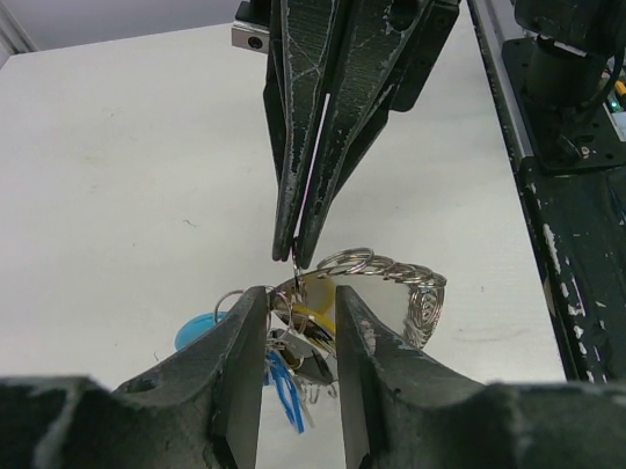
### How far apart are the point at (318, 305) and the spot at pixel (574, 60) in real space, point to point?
It comes to 0.359 m.

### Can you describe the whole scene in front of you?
A pale tabletop fills most of the view, with a small cluster of items on it that includes coiled wire, something yellow and some blue pieces. Dark gripper fingers reach down from the top to the cluster, while my own dark gripper fingers come up from the bottom edge. Dark equipment stands at the right, beyond the table's edge.

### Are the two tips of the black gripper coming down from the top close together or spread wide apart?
They are close together.

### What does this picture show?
It shows two dark robot grippers meeting over a small cluster of wire and colourful items on a pale table.

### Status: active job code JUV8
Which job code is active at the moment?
The active job code is JUV8.

